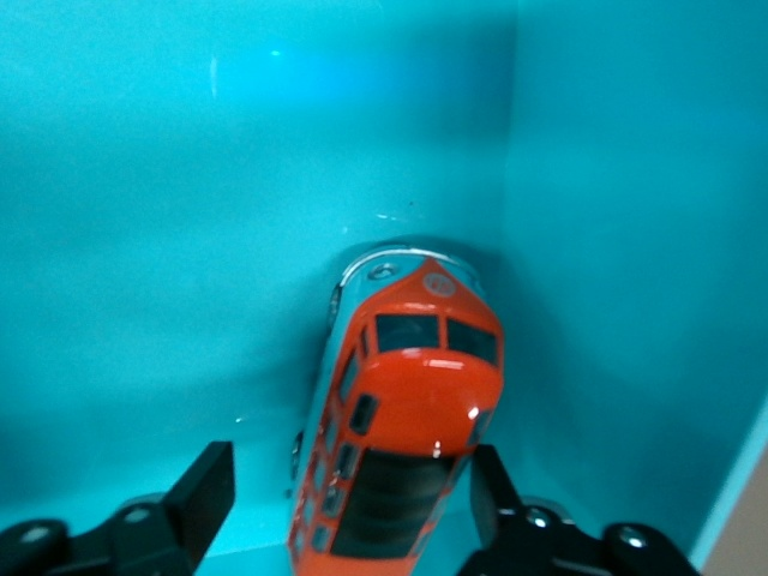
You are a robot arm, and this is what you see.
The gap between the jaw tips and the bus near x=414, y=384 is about 6.0 centimetres.
